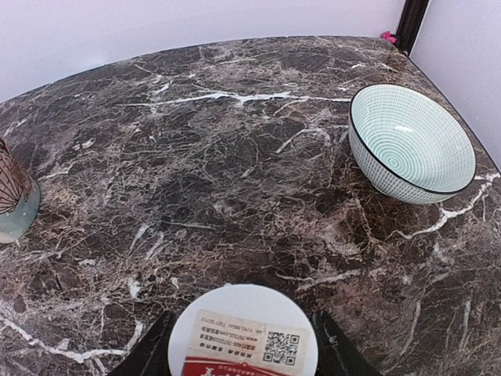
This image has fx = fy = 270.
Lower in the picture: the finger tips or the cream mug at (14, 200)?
the finger tips
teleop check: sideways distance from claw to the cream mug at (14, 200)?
19.7 cm to the left
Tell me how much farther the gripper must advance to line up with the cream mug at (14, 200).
~8.8 cm
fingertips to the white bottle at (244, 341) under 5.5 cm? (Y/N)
Y
